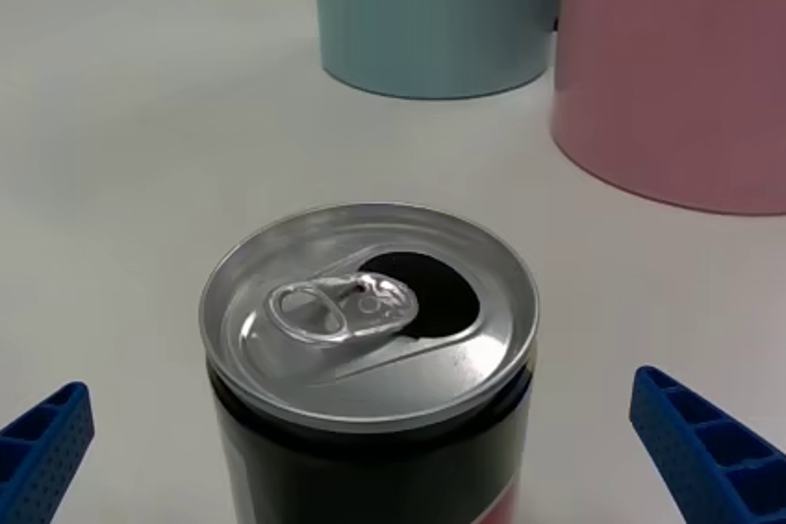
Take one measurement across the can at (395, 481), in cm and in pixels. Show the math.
True size ≈ 4.7 cm
Edges: (235, 508), (521, 461)
Size in pixels = √((521 − 235)² + (508 − 461)²) = 290 px
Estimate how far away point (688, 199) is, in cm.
31.4
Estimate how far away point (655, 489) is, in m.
0.199
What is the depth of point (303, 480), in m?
0.100
